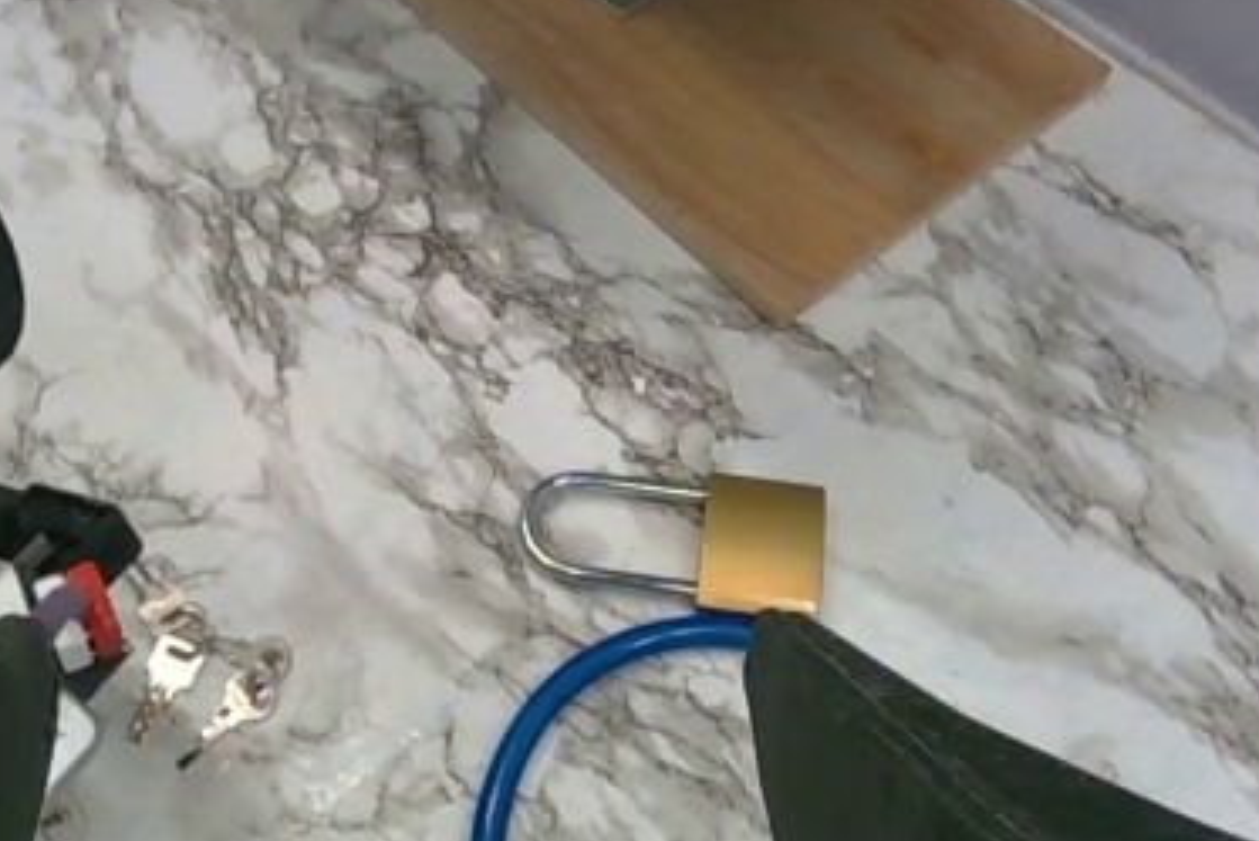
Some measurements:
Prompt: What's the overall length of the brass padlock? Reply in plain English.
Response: Around 11.6 centimetres, longest side.

